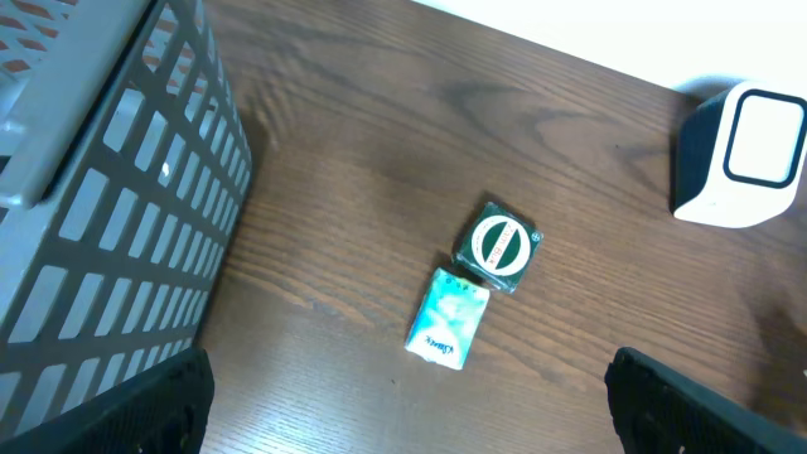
Question: If a loop walks image rows from top to bottom, which of the white barcode scanner near (740, 136) or the teal pack near (455, 300) does it hit first?
Answer: The white barcode scanner

Question: Trimming the image upward from its lower edge, which of the white barcode scanner near (740, 136) or the teal pack near (455, 300) is the last to be trimmed off?
Answer: The white barcode scanner

Question: Suppose the white barcode scanner near (740, 136) is centered in the frame; which way should the camera turn to center the teal pack near (455, 300) instead, left or right?
Answer: Left

Question: Of the right or left border of the picture, which does the white barcode scanner near (740, 136) sit away from?
Answer: Left

